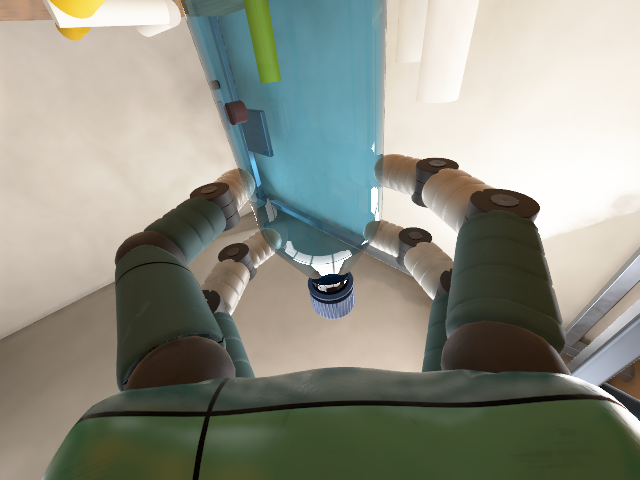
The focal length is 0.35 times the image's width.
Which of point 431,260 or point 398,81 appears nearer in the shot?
point 431,260

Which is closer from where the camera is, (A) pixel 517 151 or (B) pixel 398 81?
(A) pixel 517 151

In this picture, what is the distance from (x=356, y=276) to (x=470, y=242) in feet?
5.85

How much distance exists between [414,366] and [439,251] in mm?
1405

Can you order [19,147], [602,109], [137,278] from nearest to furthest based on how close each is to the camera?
[137,278], [602,109], [19,147]

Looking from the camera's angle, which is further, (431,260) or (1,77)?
(1,77)

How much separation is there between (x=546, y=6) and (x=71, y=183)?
2542 millimetres

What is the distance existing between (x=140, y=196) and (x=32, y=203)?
1.862 feet

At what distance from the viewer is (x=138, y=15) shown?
820mm

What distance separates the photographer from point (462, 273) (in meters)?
0.06

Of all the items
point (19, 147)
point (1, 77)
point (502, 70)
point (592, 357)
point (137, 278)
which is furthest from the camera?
point (19, 147)

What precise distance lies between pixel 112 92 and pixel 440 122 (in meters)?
2.02

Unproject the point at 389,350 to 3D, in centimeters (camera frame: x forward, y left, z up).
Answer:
(135.7, -38.4, -61.1)

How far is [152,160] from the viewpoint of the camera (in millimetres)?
1906

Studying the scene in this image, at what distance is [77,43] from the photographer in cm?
143.4

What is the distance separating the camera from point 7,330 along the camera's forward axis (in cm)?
169.0

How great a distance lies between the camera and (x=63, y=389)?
53.80 inches

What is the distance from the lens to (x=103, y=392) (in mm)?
1332

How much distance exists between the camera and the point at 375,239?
0.440 ft

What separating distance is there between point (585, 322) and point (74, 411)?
8.060 feet

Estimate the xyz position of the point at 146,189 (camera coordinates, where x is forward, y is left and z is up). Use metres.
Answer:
(1.951, 1.379, 0.401)

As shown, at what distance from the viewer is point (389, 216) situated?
1.63m

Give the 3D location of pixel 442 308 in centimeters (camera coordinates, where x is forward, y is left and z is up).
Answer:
(9.0, -4.5, -2.5)
